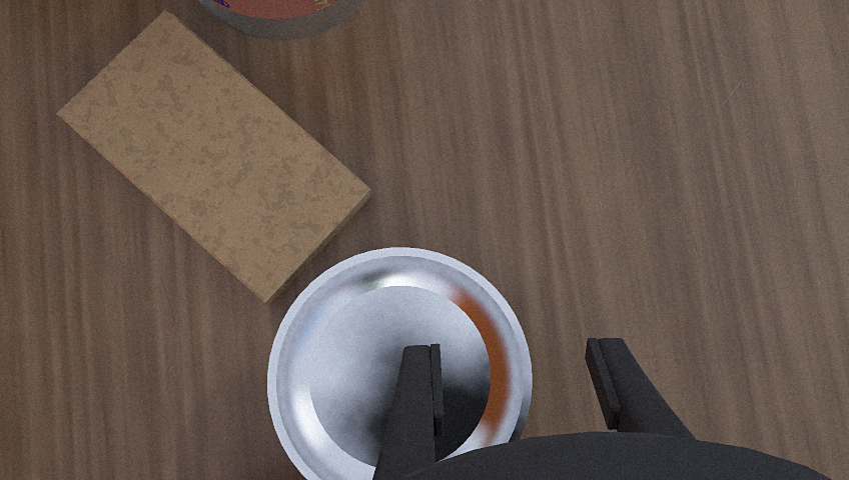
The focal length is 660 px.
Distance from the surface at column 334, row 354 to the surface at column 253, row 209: 2.0 inches
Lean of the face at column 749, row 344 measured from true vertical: 90°
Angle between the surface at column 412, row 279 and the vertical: 53°
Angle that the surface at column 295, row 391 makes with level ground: 42°
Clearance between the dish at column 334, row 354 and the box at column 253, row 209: 0.3 inches
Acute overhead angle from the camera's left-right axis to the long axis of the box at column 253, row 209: 42°
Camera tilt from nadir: 9°
